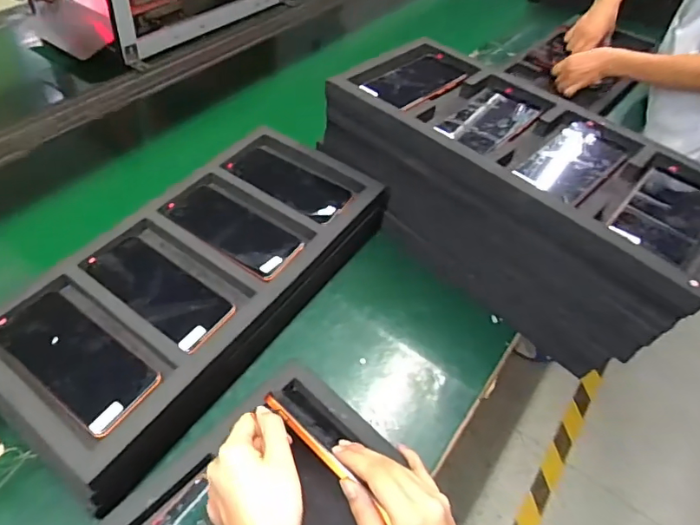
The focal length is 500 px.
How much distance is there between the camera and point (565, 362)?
649 millimetres

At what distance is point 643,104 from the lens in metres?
1.146

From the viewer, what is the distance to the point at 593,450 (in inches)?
56.11

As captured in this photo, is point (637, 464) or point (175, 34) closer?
point (175, 34)

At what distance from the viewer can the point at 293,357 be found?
0.572m

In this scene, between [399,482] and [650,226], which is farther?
[650,226]

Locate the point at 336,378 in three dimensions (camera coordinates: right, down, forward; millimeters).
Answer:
(-19, 133, 586)

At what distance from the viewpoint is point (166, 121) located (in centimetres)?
112.9

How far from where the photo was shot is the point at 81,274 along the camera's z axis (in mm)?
521

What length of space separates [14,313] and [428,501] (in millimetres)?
437

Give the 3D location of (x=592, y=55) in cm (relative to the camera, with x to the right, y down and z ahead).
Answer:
(47.6, -41.6, 104.4)

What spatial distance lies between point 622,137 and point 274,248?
18.06 inches

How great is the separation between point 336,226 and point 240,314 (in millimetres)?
173

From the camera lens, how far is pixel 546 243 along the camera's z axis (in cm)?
57.7

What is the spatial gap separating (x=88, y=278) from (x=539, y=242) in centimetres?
50.4

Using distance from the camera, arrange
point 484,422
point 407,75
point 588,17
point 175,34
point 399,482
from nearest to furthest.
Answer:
point 399,482 < point 407,75 < point 175,34 < point 588,17 < point 484,422

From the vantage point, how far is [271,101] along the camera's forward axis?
49.42 inches

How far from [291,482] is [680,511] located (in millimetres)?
1349

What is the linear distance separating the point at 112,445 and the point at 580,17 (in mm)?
1318

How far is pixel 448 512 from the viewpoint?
43.4 centimetres

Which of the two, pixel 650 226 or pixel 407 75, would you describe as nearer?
pixel 650 226

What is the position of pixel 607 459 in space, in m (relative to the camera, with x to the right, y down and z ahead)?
(0.660, 0.511, 1.427)

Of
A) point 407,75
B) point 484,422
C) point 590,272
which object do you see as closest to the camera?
point 590,272
